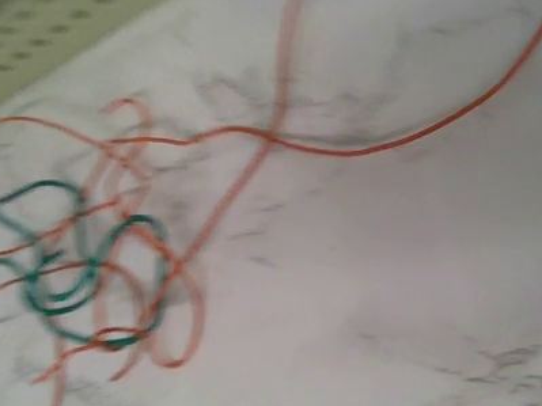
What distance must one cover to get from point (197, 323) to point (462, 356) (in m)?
0.110

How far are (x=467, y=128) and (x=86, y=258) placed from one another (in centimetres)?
18.8

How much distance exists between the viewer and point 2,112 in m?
0.321

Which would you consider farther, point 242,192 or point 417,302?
point 242,192

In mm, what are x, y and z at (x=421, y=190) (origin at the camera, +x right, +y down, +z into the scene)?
(51, -4, 180)

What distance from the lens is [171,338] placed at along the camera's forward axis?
231 millimetres

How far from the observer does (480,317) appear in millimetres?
164

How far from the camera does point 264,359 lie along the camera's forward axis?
0.205 m

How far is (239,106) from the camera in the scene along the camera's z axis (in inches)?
8.94

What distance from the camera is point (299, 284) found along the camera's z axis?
20.1cm

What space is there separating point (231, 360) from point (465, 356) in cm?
9.3

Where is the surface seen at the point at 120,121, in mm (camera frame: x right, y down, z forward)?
(-72, -39, 266)

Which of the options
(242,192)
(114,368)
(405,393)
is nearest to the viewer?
(405,393)

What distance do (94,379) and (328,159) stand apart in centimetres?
15.5

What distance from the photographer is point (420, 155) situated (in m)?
0.182

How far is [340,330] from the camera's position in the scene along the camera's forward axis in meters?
0.189

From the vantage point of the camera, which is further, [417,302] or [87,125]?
[87,125]

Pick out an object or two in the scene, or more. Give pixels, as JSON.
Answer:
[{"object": "green cable", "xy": [61, 298]}, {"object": "orange cable", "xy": [345, 154]}]
